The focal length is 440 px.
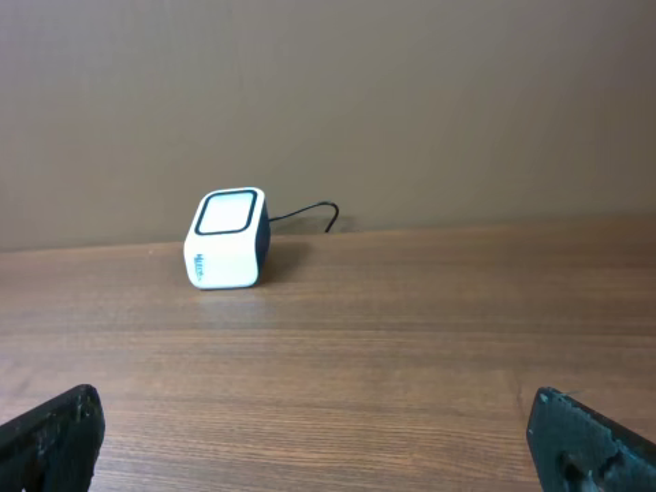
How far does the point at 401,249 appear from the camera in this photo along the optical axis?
0.565 m

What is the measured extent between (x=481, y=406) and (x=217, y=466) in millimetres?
192

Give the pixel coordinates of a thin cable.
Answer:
(323, 204)

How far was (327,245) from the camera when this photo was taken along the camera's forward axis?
605mm

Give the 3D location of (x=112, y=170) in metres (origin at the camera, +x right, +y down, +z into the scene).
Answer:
(-0.331, -0.117, 0.670)

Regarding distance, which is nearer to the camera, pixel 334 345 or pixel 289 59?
pixel 334 345

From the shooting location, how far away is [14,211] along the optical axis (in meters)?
0.728

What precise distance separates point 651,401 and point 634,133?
37.2 cm

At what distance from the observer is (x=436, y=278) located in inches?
19.35

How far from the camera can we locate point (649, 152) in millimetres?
553

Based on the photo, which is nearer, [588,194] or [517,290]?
[517,290]

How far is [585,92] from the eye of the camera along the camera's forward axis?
534mm

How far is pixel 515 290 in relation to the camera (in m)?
0.450

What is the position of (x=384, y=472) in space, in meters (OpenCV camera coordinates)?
(0.036, 0.145, 0.285)

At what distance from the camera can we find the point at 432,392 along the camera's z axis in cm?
34.2

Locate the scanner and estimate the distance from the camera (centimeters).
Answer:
(228, 238), 51.4 centimeters

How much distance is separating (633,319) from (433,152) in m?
0.302

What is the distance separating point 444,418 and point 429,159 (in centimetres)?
37.0

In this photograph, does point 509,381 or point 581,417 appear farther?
point 509,381
